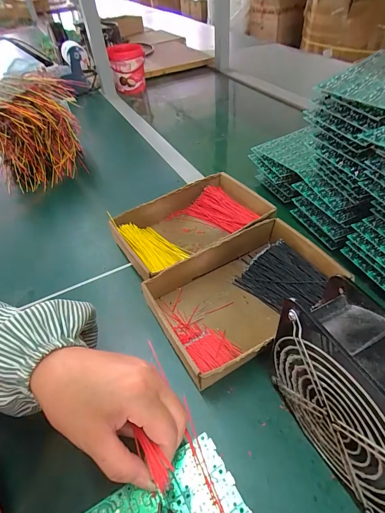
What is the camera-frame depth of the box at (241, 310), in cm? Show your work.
Edges: (172, 348), (327, 254)
Real size across the view ~ 23.6 cm
Size in the image = sqrt((327 - 172)**2 + (348 - 254)**2) = 181 px
Focal length ~ 310 px
Distance = focal length * real size / size in the image = 310 * 23.6 / 181 = 40.4 cm
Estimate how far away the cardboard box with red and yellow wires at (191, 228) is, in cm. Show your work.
Edges: (122, 251), (250, 188)
Real size across the view ~ 23.0 cm
Size in the image = sqrt((250 - 122)**2 + (251 - 188)**2) = 143 px
Distance = focal length * real size / size in the image = 310 * 23.0 / 143 = 49.9 cm
